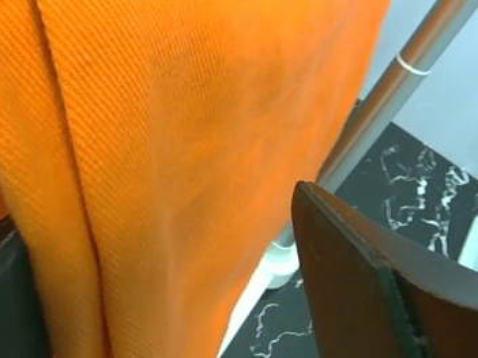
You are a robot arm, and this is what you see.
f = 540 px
Work out how far left or right the spot at column 158, row 94 is from the claw. Reply in plain English.

Looks like 0.2 in left.

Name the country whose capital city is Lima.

Peru

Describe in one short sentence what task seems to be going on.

A gripper seems to be handling a piece of orange fabric near a metal pole.

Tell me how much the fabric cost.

Can't tell from the photo.

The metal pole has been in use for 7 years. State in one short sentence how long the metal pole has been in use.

The metal pole has been in use for 7 years.

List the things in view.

Orange fabric, metal pole, dark gripper fingers, black marbled surface, pale wall

